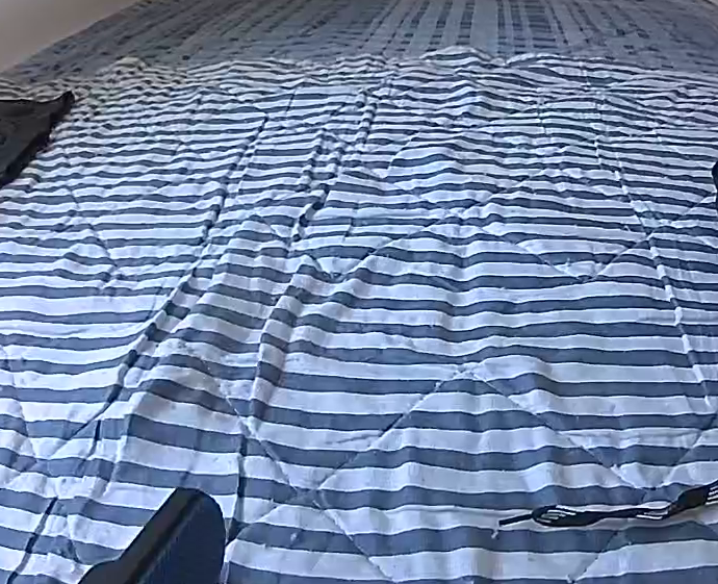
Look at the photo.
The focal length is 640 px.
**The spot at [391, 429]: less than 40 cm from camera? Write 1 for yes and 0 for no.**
1

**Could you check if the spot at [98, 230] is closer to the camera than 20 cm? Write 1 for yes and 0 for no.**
0

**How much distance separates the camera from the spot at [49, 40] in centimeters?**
112.8

